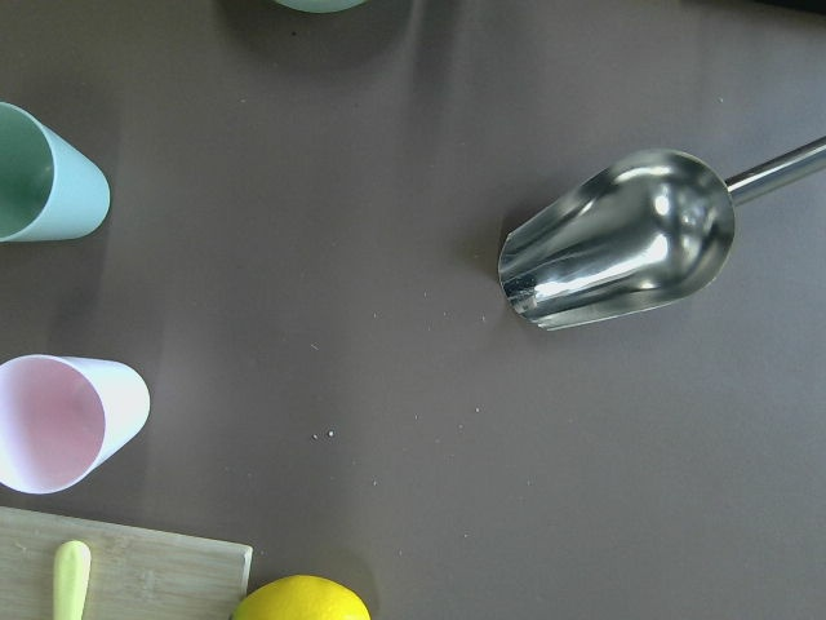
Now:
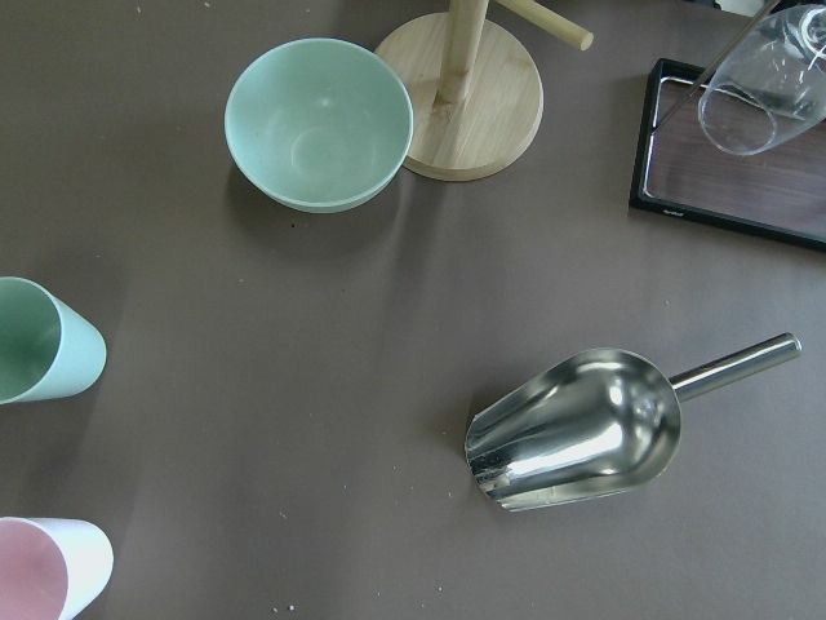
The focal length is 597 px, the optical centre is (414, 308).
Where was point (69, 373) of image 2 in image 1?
[71, 210]
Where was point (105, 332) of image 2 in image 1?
[104, 167]
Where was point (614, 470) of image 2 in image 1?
[658, 284]
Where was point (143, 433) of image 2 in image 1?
[161, 272]
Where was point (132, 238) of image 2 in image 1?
[116, 59]
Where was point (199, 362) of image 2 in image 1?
[209, 194]
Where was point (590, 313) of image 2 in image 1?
[634, 116]
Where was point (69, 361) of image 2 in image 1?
[68, 195]
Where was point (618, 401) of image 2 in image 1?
[664, 210]
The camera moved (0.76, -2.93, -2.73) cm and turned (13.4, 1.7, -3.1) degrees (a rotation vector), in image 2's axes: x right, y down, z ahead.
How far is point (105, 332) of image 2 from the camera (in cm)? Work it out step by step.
In image 1: (104, 167)
Lens distortion: small
Corrected for the turn = (104, 167) rotated by (-13.4, -1.7, 3.1) degrees = (95, 291)
Shift in y = 291 − 332 = -41 px
Pixels from centre = 291 − 308 = -17 px
Depth = (focal length × move down − pixels from centre × move ahead) / shift = (597 × (-2.93) − (-17) × (-2.73)) / (-41) = (-1749.21 − 46.41) / (-41) = -1795.62 / (-41) = 43.8 cm
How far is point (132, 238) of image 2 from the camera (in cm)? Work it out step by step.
In image 1: (116, 59)
Lens distortion: small
Corrected for the turn = (116, 59) rotated by (-13.4, -1.7, 3.1) degrees = (124, 194)
Shift in y = 194 − 238 = -44 px
Pixels from centre = 194 − 308 = -114 px
Depth = (focal length × move down − pixels from centre × move ahead) / shift = (597 × (-2.93) − (-114) × (-2.73)) / (-44) = (-1749.21 − 311.22) / (-44) = -2060.43 / (-44) = 46.8 cm
